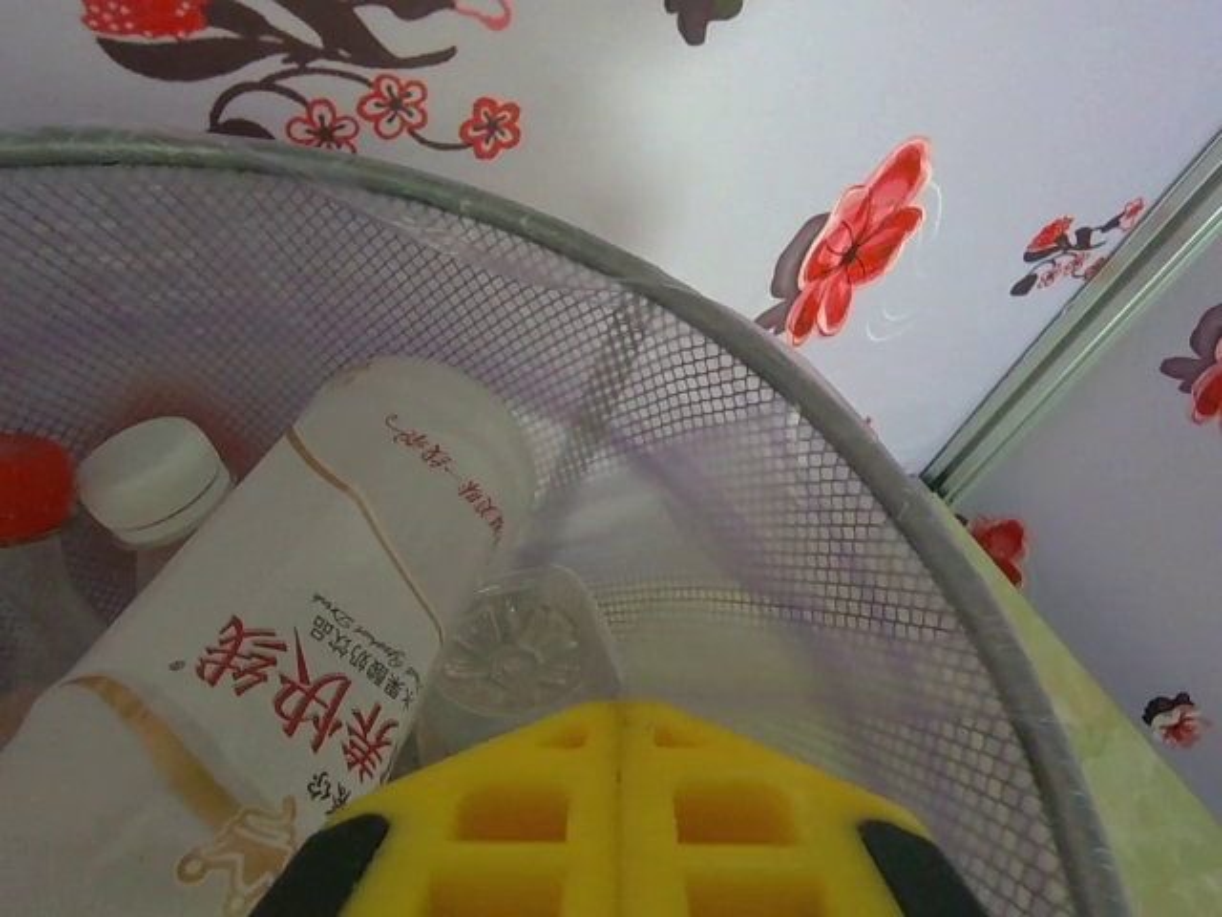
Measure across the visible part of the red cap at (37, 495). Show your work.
Actual size ≈ 2.6 cm
Endpoints: (37, 436), (37, 539)
Size in pixels = 539 - 436 = 103 px
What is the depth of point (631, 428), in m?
0.205
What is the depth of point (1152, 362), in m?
0.539
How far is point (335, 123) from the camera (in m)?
0.223
